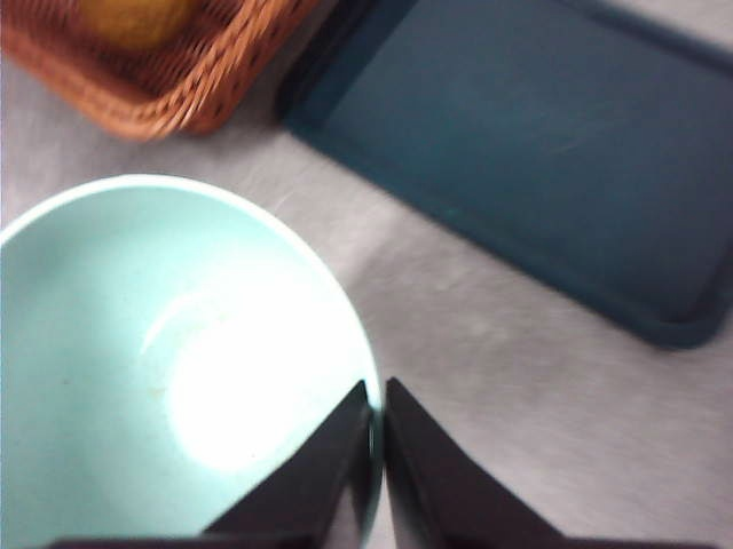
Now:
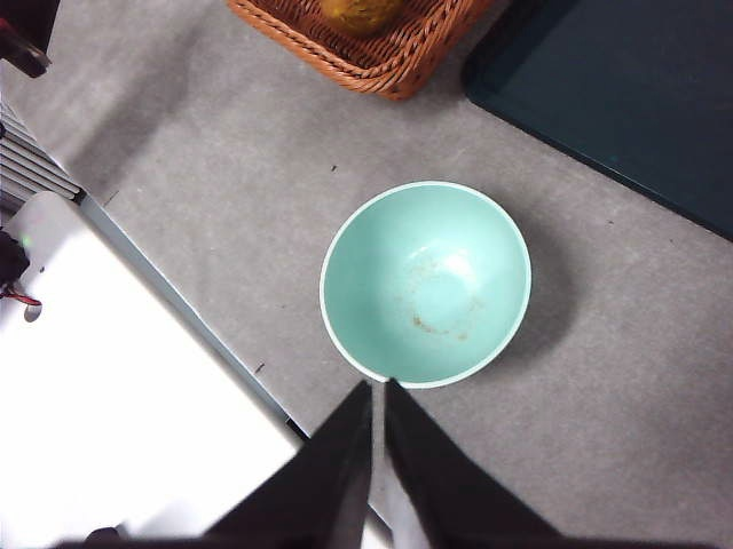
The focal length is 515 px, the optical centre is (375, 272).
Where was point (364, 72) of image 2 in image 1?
[135, 111]
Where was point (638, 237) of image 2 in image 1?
[485, 303]
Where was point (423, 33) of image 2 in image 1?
[207, 60]
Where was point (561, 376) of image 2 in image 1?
hidden
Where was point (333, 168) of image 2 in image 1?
hidden
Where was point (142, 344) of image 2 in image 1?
out of view
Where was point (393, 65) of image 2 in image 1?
[171, 104]
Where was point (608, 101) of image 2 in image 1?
[445, 138]
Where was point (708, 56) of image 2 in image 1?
[550, 84]
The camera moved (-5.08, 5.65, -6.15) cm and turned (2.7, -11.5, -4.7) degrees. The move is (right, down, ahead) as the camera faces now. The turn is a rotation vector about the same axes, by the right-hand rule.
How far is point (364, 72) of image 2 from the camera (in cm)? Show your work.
Match in image 1: (135, 111)
Lens distortion: small
With the camera's turn undone = (135, 111) rotated by (-2.7, 11.5, 4.7) degrees = (265, 133)
Disparity in x = 265 - 364 = -99 px
Pixels from centre = 265 - 375 = -110 px
Depth = (focal length * move right - pixels from centre * move ahead) / disparity = (515 * (-5.08) - (-110) * (-6.15)) / (-99) = (-2616.2 - 676.5) / (-99) = -3292.7 / (-99) = 33.3 cm
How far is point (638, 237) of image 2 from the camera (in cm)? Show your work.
Match in image 1: (485, 303)
Lens distortion: small
With the camera's turn undone = (485, 303) rotated by (-2.7, 11.5, 4.7) degrees = (596, 344)
Disparity in y = 344 - 237 = 107 px
Pixels from centre = 344 - 272 = 72 px
Depth = (focal length * move down - pixels from centre * move ahead) / disparity = (515 * 5.65 - 72 * (-6.15)) / 107 = (2909.75 - (-442.8)) / 107 = 3352.55 / 107 = 31.3 cm
